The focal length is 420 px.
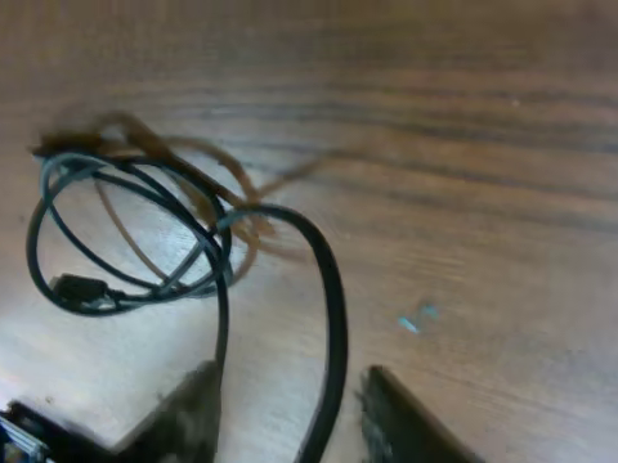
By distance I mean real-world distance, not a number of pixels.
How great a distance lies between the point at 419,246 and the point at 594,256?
0.046 m

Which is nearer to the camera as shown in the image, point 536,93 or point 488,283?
point 536,93

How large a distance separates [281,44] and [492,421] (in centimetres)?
14.8

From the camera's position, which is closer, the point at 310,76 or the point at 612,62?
the point at 612,62

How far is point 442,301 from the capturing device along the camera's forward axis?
139 millimetres

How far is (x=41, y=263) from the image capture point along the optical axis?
0.871 ft

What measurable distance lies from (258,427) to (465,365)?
0.139 meters

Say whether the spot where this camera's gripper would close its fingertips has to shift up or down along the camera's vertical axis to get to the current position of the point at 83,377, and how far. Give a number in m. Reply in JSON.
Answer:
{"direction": "down", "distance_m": 0.084}

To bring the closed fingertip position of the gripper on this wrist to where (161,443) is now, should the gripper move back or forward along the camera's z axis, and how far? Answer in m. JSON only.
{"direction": "back", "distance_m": 0.036}

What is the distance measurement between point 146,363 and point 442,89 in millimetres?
241

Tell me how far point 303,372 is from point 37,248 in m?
0.189

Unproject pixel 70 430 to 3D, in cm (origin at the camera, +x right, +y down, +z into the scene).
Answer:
(-25.0, 20.8, 42.7)

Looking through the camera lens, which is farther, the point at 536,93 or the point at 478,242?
the point at 478,242

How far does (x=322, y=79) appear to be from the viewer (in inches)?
4.73

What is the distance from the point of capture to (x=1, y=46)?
0.178 meters

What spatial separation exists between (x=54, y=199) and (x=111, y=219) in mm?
43

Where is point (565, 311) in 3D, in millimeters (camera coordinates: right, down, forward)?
(73, 23, 121)

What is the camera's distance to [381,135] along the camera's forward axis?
0.395 ft

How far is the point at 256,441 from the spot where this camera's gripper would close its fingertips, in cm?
17.8

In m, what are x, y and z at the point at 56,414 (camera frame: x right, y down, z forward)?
(-0.264, 0.192, 0.425)

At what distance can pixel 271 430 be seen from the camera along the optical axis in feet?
0.758

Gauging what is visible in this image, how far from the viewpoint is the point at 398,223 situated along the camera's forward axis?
13.2cm

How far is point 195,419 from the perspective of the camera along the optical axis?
70 millimetres

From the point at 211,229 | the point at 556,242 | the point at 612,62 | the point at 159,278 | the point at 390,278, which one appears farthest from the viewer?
the point at 159,278

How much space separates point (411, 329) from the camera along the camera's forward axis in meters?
0.151

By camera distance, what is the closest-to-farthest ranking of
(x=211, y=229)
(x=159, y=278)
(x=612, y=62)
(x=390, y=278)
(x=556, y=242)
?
(x=612, y=62) < (x=556, y=242) < (x=390, y=278) < (x=211, y=229) < (x=159, y=278)

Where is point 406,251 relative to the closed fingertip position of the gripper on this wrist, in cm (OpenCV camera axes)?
(3.4, -2.8, 4.1)
